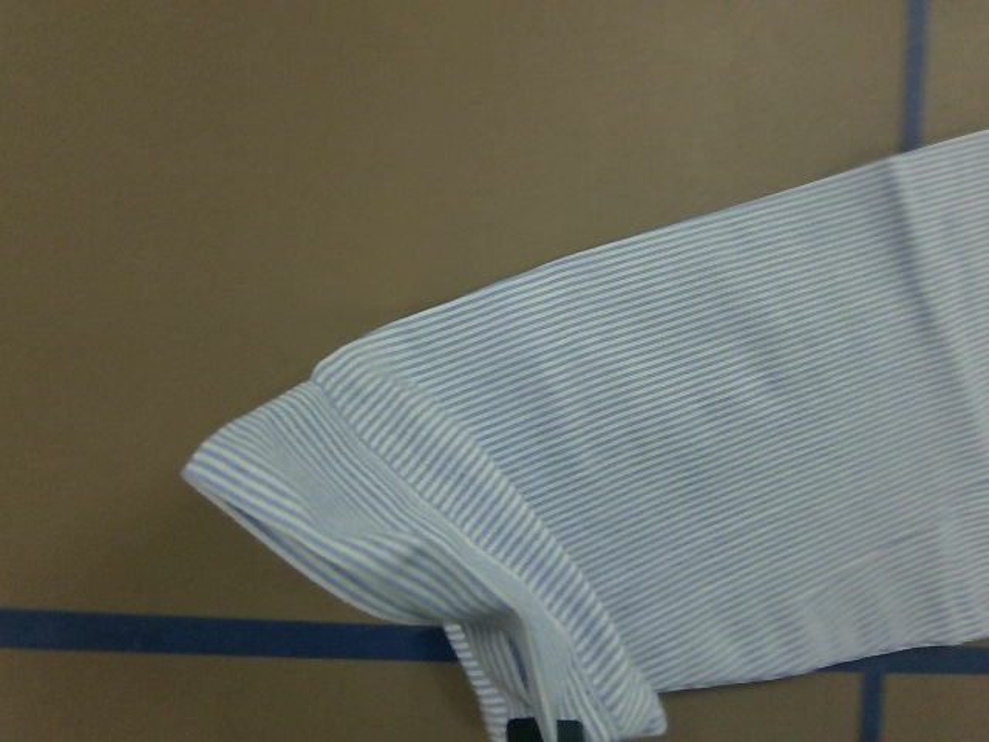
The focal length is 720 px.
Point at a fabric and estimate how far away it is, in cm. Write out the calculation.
Pixel: (682, 456)
Edges: (572, 257), (703, 685)
Span in the image = √((703 - 572)² + (685 - 257)²) = 448 px
True span ≈ 14.2 cm
Depth = focal length × true span / span in the image = 720 × 14.2 / 448 = 22.8 cm
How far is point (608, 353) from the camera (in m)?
0.230
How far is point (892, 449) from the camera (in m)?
0.259
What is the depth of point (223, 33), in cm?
21.1
